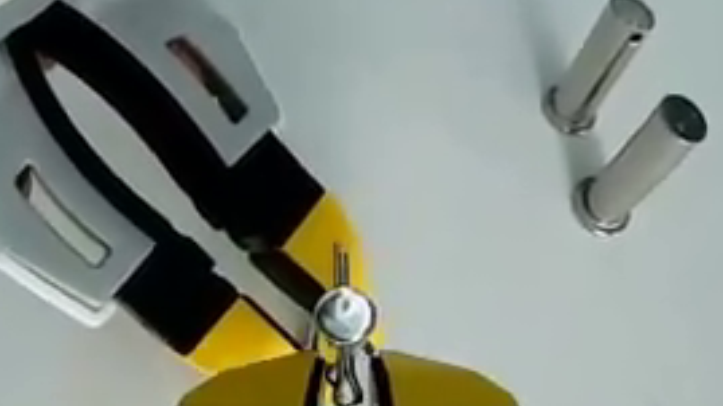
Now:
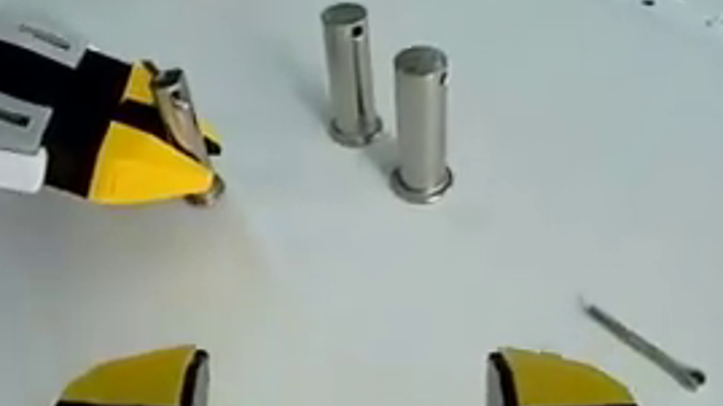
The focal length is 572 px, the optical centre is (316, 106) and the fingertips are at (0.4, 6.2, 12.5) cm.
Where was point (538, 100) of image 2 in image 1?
out of view
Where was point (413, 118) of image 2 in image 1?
[640, 158]
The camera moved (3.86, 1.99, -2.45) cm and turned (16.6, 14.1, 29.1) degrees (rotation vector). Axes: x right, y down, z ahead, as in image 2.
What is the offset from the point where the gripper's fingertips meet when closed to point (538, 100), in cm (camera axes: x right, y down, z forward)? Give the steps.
Match in image 1: out of view, so can't triangulate
Depth ≈ 27.8 cm
Right of the camera ≈ 11.4 cm
Down from the camera ≈ -0.3 cm
Offset = (right, down, depth) - fingertips = (11.4, -0.3, 27.8) - (0.4, 6.2, 12.5) = (11.0, -6.5, 15.3) cm
Between the fingers? no
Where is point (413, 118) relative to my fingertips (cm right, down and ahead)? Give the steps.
Match in image 1: (640, 158)
Lens distortion: too large to triangulate
Depth ≈ 21.1 cm
Right of the camera = (x - centre x) × depth / focal length = (413 - 316) × 21.1 / 572 = 3.6 cm
Down from the camera = (y - centre y) × depth / focal length = (118 - 106) × 21.1 / 572 = 0.4 cm
Offset = (right, down, depth) - fingertips = (3.6, 0.4, 21.1) - (0.4, 6.2, 12.5) = (3.2, -5.8, 8.6) cm
Between the fingers? no
